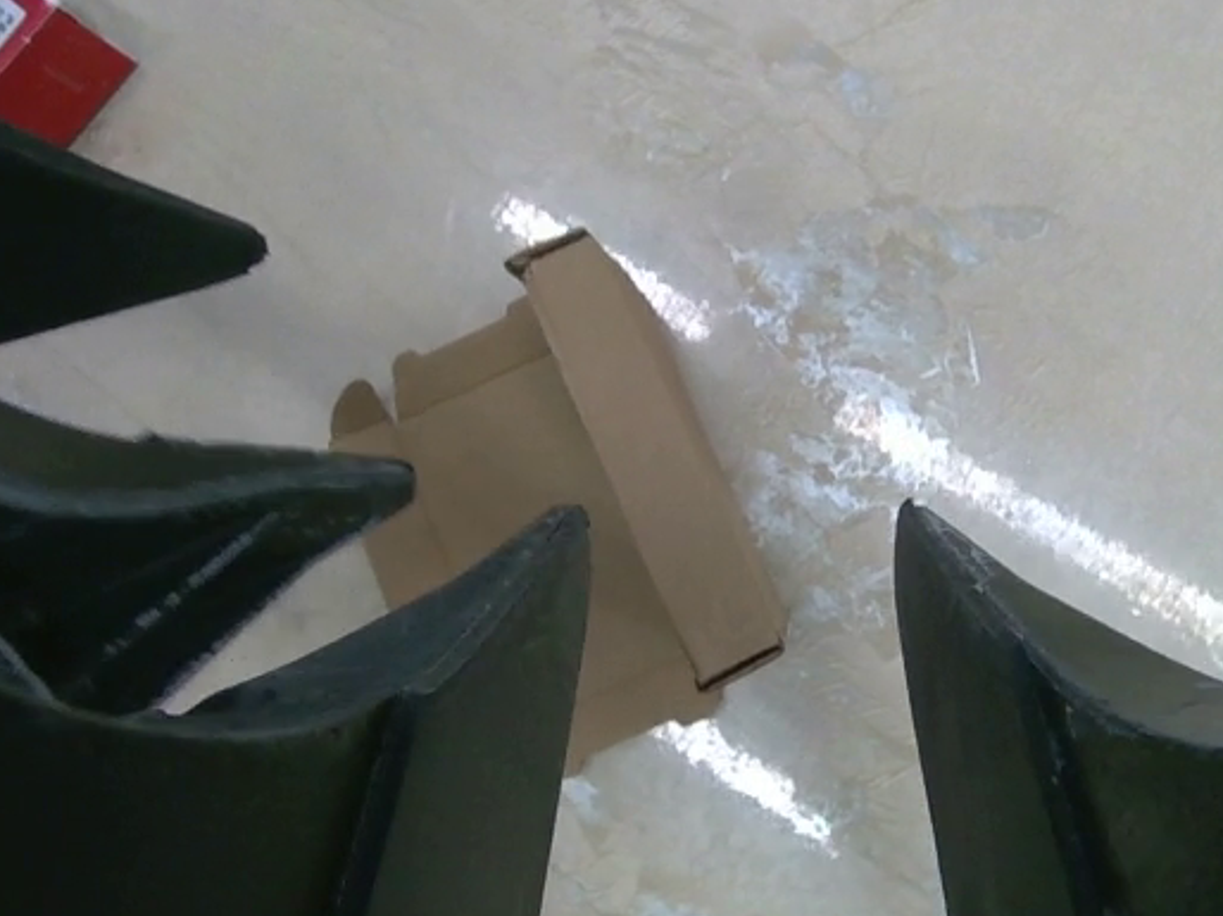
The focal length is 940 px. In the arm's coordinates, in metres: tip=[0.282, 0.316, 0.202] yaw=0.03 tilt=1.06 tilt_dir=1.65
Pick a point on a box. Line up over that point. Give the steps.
Box: at (44, 72)
Spot straight below the gripper: (790, 552)
Error right in the image ≈ -0.279 m
Error up in the image ≈ 0.176 m
Image right, in the arm's axes = (cos(yaw), sin(yaw)) = (cos(0.03), sin(0.03)) = (1.000, 0.030)
Image up, in the arm's axes = (-sin(yaw), cos(yaw)) = (-0.030, 1.000)
Move = error right × image right + error up × image up = -0.279 × (1.000, 0.030) + 0.176 × (-0.030, 1.000) = (-0.284, 0.168) m
Target = tip + move = (0.282, 0.316) + (-0.284, 0.168) = (-0.002, 0.484) m
Distance to move = √((-0.284)² + 0.168²) = 0.330 m
Lined up to begin with (within 0.02 m)? 0.330 ≥ 0.02, so no
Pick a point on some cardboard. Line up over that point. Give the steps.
Cardboard: at (477, 400)
Spot straight below the gripper: (790, 552)
Error right in the image ≈ -0.117 m
Error up in the image ≈ 0.056 m
Image right, in the arm's axes = (cos(yaw), sin(yaw)) = (cos(0.03), sin(0.03)) = (1.000, 0.030)
Image up, in the arm's axes = (-sin(yaw), cos(yaw)) = (-0.030, 1.000)
Move = error right × image right + error up × image up = -0.117 × (1.000, 0.030) + 0.056 × (-0.030, 1.000) = (-0.119, 0.052) m
Target = tip + move = (0.282, 0.316) + (-0.119, 0.052) = (0.163, 0.368) m
Distance to move = √((-0.119)² + 0.052²) = 0.130 m
Lined up to begin with (within 0.02 m)? 0.130 ≥ 0.02, so no
